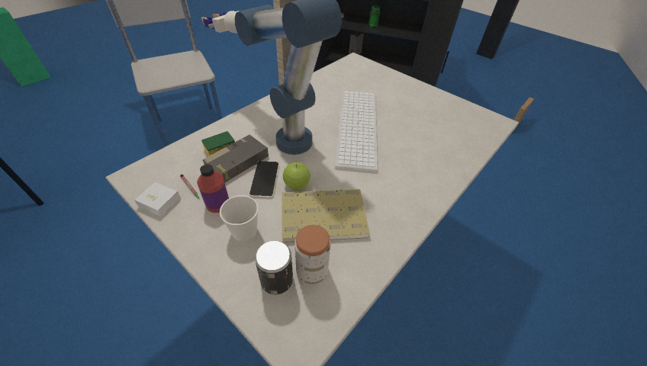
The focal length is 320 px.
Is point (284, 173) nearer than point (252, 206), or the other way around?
point (252, 206)

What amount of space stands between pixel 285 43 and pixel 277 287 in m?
2.10

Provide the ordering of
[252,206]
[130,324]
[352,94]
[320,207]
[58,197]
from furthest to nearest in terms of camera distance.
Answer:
[58,197] → [130,324] → [352,94] → [320,207] → [252,206]

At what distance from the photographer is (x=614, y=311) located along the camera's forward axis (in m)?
1.50

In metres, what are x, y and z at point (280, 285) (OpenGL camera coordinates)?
(-0.091, -0.216, -0.668)

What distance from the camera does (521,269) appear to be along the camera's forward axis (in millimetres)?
1635

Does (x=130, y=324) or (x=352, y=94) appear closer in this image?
(x=352, y=94)

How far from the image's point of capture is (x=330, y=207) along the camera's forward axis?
84.6 cm

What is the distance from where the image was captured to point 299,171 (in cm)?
86.4

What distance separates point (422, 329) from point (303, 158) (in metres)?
0.98

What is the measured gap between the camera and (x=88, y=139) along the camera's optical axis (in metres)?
2.20

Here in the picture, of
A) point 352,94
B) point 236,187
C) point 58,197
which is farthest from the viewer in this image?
point 58,197

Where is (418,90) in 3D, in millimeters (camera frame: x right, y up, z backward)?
(391, 382, -1307)

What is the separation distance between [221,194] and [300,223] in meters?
0.22

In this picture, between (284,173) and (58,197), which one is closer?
(284,173)

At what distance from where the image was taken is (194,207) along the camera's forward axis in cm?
85.4

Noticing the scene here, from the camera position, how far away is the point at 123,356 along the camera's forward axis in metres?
1.30

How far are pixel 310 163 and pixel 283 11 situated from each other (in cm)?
43.5

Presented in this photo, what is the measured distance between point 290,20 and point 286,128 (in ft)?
1.12

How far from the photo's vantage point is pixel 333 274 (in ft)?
2.42

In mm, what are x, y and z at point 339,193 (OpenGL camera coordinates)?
(43, -29, -882)

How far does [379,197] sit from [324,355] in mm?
438

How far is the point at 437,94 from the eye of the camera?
128.9cm
